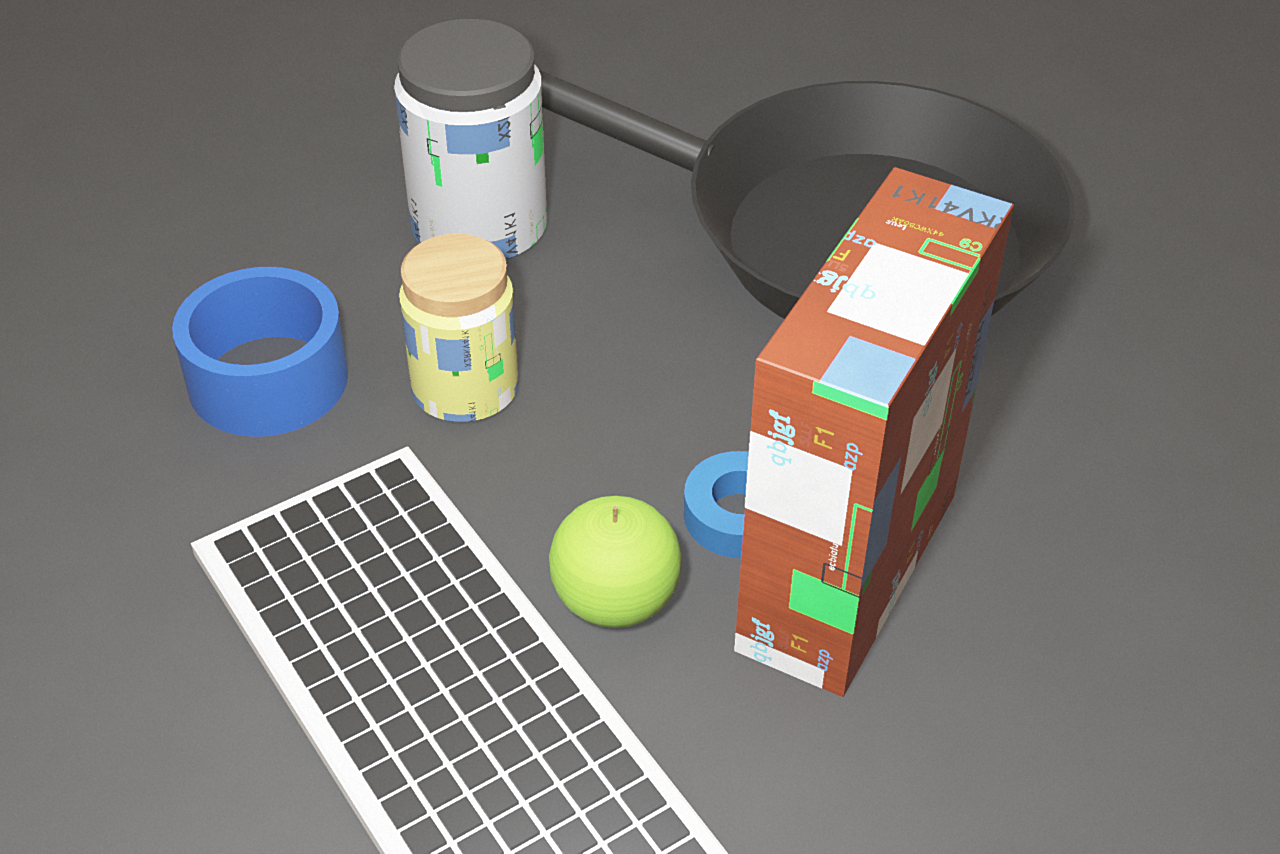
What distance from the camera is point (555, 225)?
3.623 ft

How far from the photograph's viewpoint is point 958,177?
1136mm

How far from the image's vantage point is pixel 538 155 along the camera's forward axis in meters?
1.04

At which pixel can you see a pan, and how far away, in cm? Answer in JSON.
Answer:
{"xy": [833, 165], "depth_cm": 114.5}

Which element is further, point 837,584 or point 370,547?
point 370,547

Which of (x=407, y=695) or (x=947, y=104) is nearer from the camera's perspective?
(x=407, y=695)

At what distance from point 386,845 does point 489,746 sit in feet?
0.22

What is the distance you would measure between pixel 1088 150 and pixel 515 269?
0.41 metres

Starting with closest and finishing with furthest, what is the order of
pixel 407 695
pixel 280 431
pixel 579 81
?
pixel 407 695
pixel 280 431
pixel 579 81

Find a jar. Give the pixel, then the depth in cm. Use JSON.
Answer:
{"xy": [472, 134], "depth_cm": 99.7}

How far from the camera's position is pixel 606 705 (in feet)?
2.69

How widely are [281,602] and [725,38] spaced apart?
0.61m

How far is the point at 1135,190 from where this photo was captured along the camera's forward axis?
44.63 inches

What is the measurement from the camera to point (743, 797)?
0.80 metres

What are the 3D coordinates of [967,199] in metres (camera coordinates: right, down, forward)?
(0.154, -0.107, 0.793)

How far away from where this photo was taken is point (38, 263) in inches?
42.30

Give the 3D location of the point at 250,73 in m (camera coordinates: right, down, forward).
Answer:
(-0.283, -0.257, 1.226)

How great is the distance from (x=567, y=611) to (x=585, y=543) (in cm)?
5.9

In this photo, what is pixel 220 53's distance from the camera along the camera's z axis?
4.081 feet
